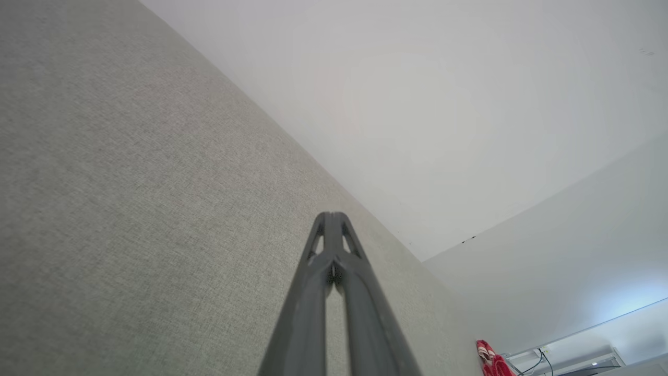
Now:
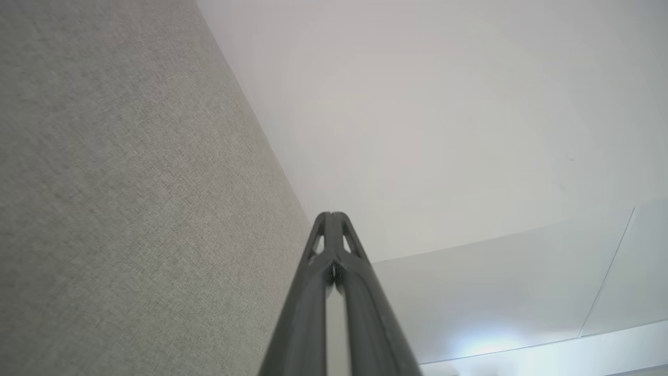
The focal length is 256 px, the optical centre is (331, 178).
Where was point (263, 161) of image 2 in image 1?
[315, 177]
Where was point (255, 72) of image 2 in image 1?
[286, 107]
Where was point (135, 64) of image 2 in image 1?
[194, 136]
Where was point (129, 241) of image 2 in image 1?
[230, 265]
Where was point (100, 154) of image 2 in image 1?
[192, 207]
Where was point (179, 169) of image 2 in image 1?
[249, 203]
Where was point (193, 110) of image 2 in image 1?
[245, 155]
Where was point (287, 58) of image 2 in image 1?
[307, 83]
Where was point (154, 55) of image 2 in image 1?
[204, 124]
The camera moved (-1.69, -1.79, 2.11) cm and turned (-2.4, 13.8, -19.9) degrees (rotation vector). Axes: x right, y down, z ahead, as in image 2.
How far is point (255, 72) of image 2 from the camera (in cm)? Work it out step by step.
Same point in image 1: (286, 107)
Lens distortion: small
Without the rotation = (286, 107) rotated by (2.4, -13.8, 19.9) degrees = (250, 67)
Shift in x = 250 - 255 = -5 px, too small to triangulate
Depth ≈ 54.4 cm
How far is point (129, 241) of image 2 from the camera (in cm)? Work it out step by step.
Same point in image 1: (230, 265)
Lens distortion: small
Without the rotation = (230, 265) rotated by (2.4, -13.8, 19.9) degrees = (126, 209)
Shift in y = 209 - 241 = -32 px
Pixels from centre = 209 - 178 = 31 px
Depth = (focal length * move down - pixels from centre * move ahead) / shift = (256 * (-1.79) - 31 * 2.11) / (-32) = (-458.24 - 65.41) / (-32) = -523.65 / (-32) = 16.4 cm
